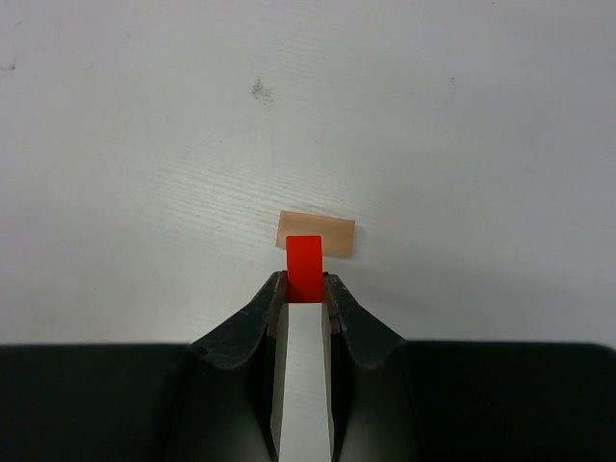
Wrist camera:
Based on this photo, what's the distance between the red block at <304, 267> and the point at <75, 210>? (in centimetres) No need to be exact.
22cm
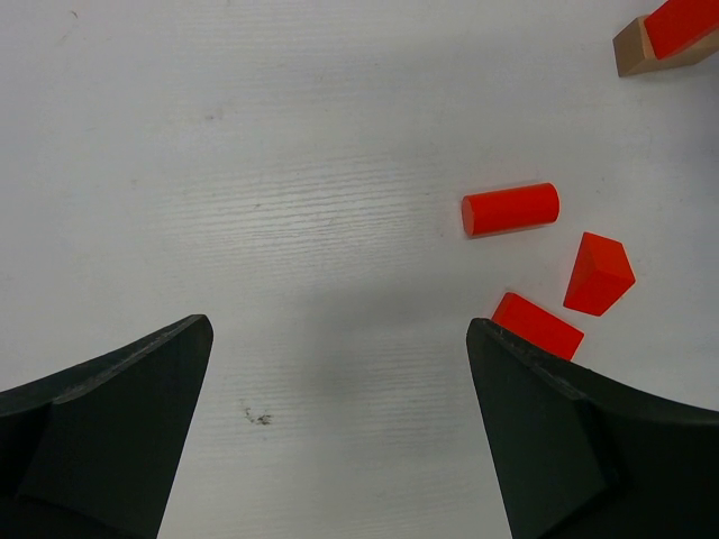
Based on this photo, what's the distance between the point at <116, 514> and the point at <352, 203>? (in centimetres) No need to be exact.
20cm
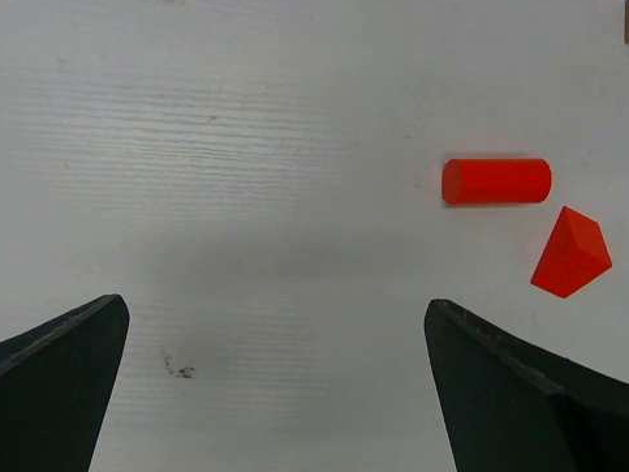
Based on this photo, what's the distance between the cylinder at <496, 180> and the triangular block at <568, 254>? (in centimetres) No need to be exact.
6cm
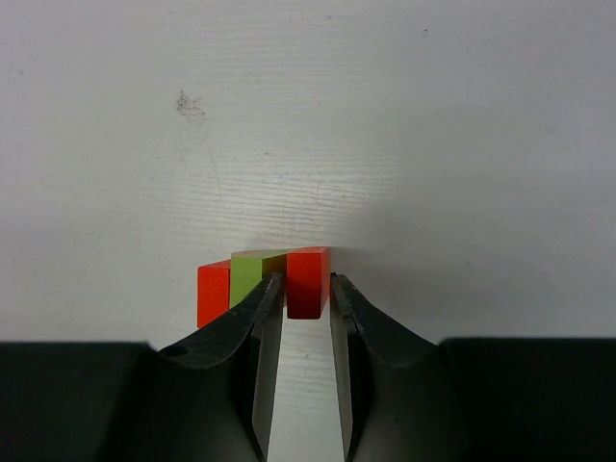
Based on this photo, what's the distance between the red block at <308, 279> and the lime-green block at <251, 274>? (in centimetres) No need to be exact.
2cm
